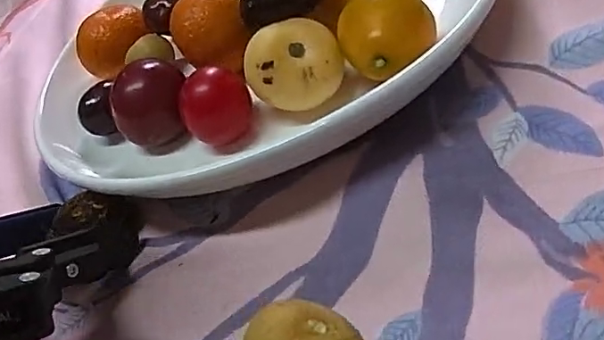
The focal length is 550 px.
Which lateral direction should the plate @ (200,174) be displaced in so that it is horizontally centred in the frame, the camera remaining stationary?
Right
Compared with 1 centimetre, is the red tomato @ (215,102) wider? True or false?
True
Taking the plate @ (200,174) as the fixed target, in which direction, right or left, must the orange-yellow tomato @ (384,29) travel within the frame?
Left
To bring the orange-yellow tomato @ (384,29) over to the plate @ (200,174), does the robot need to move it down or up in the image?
Down
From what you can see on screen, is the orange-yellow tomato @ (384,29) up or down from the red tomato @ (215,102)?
Up
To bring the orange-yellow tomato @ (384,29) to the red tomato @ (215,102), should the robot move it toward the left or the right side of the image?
Left
